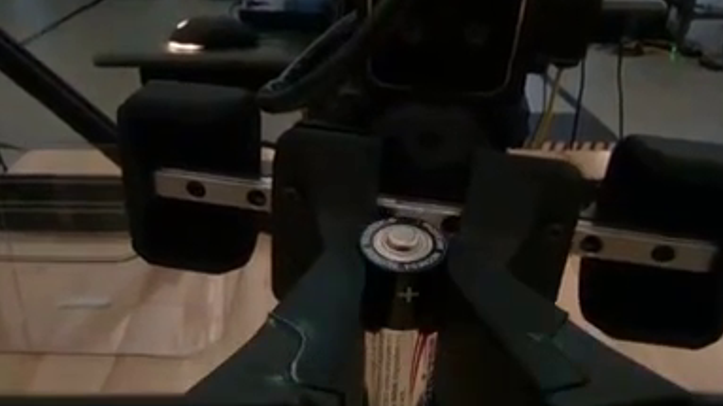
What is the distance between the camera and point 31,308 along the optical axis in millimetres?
441

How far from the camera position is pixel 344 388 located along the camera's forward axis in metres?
0.064

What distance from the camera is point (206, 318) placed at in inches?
17.45

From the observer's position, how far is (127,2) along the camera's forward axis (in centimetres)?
454.2

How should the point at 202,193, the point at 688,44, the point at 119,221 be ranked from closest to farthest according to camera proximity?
the point at 202,193 < the point at 119,221 < the point at 688,44

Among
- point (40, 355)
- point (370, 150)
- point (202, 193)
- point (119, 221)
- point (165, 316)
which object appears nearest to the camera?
point (370, 150)

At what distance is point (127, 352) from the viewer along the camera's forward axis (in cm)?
40.9

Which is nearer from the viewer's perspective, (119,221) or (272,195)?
(272,195)

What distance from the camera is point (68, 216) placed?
1.749 feet

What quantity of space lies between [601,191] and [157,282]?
0.374m

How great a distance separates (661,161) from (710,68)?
4428 millimetres

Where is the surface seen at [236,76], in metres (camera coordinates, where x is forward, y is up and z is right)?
(0.797, 0.167, -0.166)

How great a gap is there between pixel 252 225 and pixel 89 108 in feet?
1.152

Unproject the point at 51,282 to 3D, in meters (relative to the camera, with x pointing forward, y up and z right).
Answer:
(0.468, -0.061, -0.240)

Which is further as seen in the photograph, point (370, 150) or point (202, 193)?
point (202, 193)

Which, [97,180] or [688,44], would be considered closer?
[97,180]

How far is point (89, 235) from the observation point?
0.526 metres

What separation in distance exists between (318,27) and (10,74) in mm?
487

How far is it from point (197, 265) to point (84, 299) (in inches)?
11.53

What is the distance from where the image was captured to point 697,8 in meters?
4.269

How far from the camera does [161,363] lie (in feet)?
1.324

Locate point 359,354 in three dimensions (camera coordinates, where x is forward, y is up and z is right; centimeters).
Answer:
(7.9, -1.9, 0.0)

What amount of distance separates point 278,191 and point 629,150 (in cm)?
10.1
